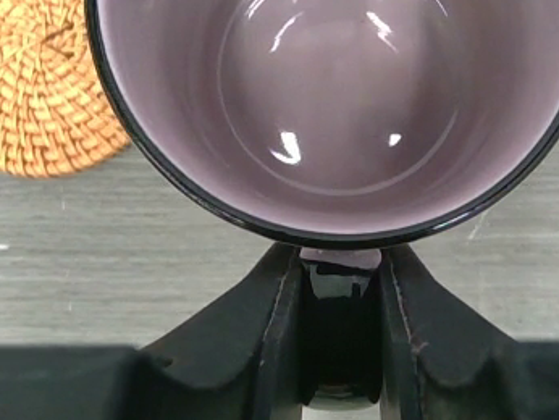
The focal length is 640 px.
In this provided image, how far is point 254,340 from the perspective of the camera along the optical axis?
0.272ft

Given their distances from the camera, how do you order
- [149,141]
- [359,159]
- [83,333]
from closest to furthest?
1. [149,141]
2. [359,159]
3. [83,333]

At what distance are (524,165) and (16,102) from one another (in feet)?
0.653

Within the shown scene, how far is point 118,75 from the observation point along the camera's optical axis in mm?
109

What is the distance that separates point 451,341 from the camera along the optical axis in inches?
3.13

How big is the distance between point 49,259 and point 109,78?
151 mm

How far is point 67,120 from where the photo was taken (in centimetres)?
23.8

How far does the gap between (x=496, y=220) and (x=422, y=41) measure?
0.343 ft

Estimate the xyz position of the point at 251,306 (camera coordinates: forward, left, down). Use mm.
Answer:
(96, 4, 14)

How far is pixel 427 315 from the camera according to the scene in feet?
0.293

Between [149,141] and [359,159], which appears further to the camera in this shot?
[359,159]

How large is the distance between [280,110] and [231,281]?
100mm

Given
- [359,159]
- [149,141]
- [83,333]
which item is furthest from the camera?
[83,333]

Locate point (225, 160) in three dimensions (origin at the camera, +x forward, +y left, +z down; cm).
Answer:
(13.7, 1.1, -1.1)

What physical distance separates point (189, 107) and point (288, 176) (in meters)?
0.030

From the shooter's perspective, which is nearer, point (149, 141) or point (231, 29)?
point (149, 141)

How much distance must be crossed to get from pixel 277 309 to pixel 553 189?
0.540 ft

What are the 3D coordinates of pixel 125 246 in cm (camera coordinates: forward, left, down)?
(24.0, 5.6, 1.3)

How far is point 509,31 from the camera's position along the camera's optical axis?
12.0 centimetres

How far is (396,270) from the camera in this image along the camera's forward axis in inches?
4.32

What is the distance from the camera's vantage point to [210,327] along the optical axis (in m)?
0.089

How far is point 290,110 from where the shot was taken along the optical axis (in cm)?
15.0

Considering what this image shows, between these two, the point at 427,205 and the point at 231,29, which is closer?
the point at 427,205
